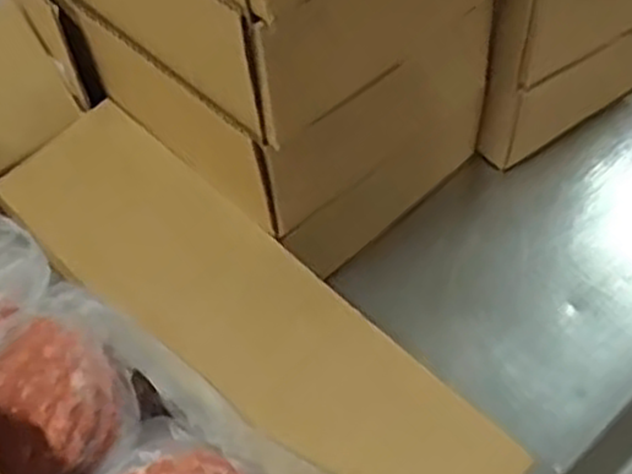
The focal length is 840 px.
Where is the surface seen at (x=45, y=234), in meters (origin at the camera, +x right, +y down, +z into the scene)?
(-0.184, -0.002, 0.568)

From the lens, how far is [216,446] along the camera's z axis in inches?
19.35

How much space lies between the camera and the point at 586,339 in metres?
0.625

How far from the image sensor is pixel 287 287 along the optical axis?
1.774 feet

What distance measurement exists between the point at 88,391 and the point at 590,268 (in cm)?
39.5

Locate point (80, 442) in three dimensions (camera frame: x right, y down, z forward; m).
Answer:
(-0.139, 0.120, 0.500)

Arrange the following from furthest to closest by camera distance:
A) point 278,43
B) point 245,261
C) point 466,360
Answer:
point 466,360, point 245,261, point 278,43

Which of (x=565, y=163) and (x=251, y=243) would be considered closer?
(x=251, y=243)

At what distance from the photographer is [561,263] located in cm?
67.1

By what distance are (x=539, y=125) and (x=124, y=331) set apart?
367 mm

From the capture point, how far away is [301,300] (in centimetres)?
53.7

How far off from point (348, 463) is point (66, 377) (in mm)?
172

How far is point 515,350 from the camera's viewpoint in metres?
0.620

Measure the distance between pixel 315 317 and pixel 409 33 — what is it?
18.7cm

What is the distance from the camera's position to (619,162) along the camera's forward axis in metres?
0.727

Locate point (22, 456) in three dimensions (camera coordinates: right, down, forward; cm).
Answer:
(-17.7, 13.1, 51.2)

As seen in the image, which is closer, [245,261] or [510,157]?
[245,261]

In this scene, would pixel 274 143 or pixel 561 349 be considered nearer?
pixel 274 143

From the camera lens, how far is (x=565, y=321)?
2.094 ft

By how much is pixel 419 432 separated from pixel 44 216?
11.38 inches

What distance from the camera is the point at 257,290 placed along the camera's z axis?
54.4cm

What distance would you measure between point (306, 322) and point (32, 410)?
17.3 cm

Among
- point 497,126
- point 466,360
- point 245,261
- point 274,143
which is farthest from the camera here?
point 497,126
